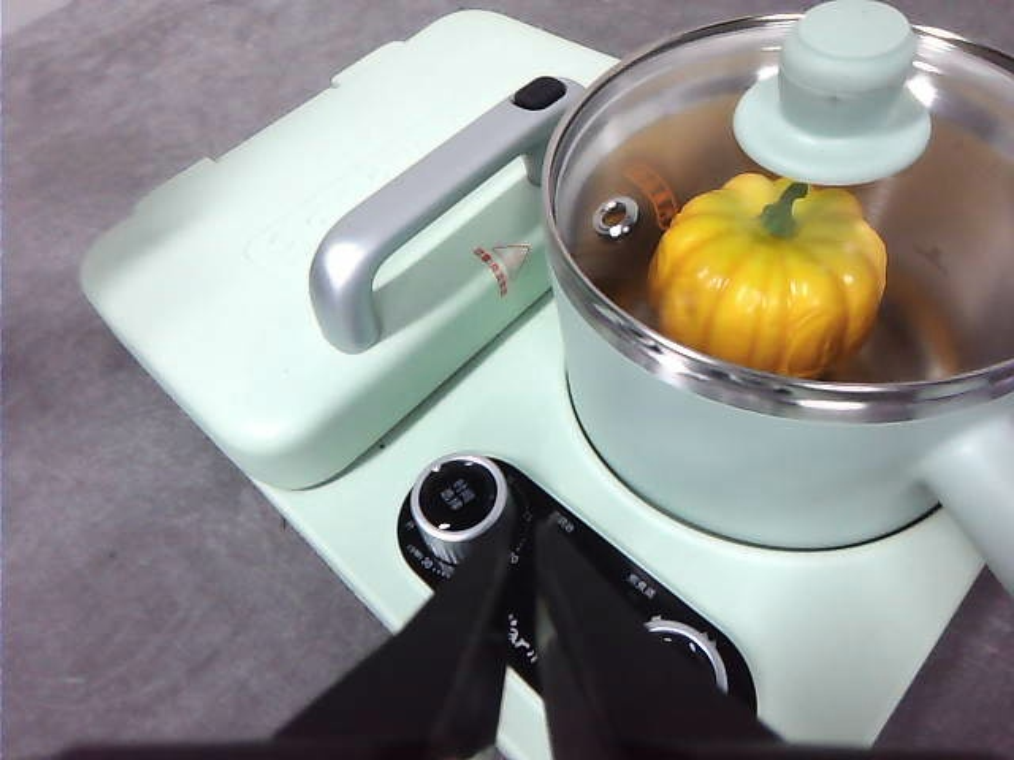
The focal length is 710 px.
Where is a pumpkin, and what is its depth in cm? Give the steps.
Pixel: (769, 277)
Edges: (656, 250), (881, 297)
Apparent size = √((881 − 656)² + (297 − 250)²) = 230 px
Real size ≈ 7.7 cm
Distance from the camera = focal length × real size / apparent size = 710 × 7.7 / 230 = 23.8 cm
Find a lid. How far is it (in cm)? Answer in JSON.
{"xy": [853, 51], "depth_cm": 17.0}
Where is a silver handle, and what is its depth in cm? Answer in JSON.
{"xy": [415, 214], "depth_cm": 24.9}
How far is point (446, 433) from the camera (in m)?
0.277
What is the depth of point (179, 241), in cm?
31.4
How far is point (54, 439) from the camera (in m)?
0.373
